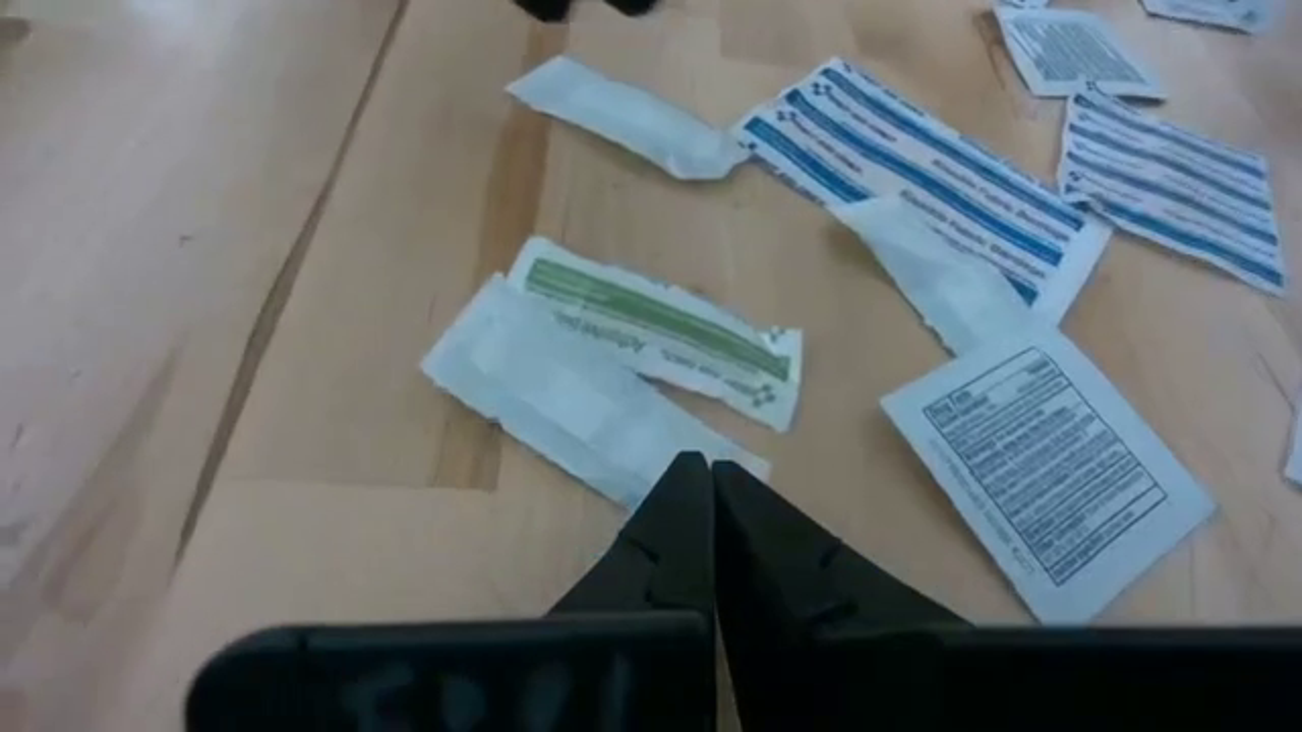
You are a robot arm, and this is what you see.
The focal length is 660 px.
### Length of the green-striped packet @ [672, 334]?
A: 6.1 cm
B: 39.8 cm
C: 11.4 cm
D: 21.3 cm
A: 6.1 cm

